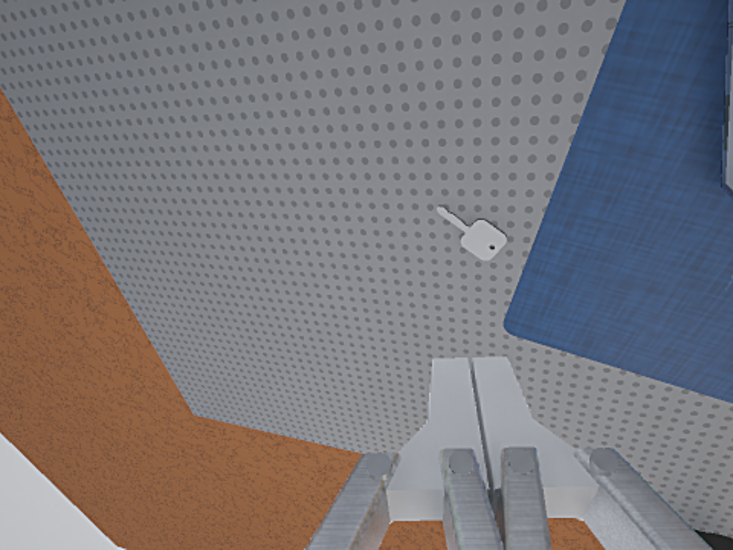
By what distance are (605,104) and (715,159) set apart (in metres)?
0.070

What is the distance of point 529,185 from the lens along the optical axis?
25.3 cm

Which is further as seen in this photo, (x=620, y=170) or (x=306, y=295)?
(x=306, y=295)

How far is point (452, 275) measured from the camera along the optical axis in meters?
0.315

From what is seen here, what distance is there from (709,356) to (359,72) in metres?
0.321

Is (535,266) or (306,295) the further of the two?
(306,295)

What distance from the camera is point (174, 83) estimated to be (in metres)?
0.319

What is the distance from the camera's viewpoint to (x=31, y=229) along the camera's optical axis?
6.007 ft

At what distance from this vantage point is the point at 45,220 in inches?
69.13

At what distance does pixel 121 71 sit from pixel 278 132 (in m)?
0.138

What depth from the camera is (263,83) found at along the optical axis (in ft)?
0.951

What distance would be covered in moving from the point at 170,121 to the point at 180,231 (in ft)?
0.358

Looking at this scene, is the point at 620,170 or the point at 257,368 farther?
the point at 257,368

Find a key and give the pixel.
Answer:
(477, 236)

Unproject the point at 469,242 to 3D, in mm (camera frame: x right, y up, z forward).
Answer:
(79, 24, 289)

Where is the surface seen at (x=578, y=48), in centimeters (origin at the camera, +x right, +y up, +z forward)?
(11.6, 12.4, 20.4)

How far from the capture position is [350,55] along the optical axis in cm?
25.6

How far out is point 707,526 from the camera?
1.167 ft
